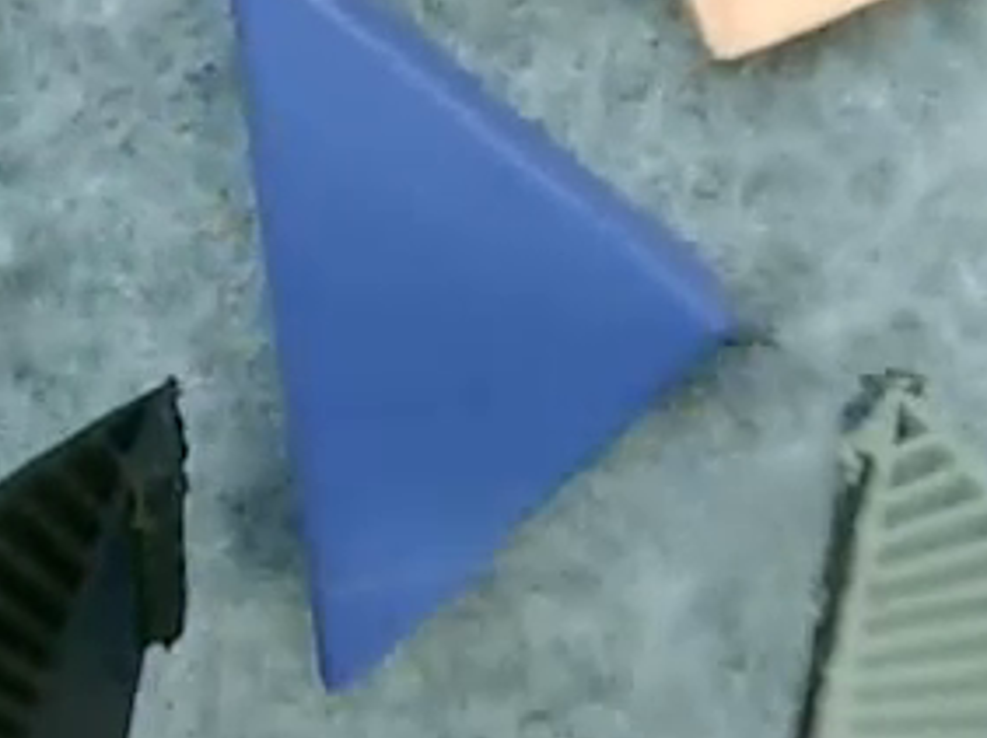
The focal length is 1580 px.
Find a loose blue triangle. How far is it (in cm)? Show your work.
Location: (432, 243)
Edge pixels: (267, 300), (683, 242)
Apparent size = √((683 − 267)² + (300 − 242)²) = 420 px
True size ≈ 3.3 cm
Distance = focal length × true size ÷ apparent size = 1580 × 3.3 ÷ 420 = 12.4 cm
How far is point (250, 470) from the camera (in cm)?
13.4
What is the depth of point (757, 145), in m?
0.123
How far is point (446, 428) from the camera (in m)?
0.119
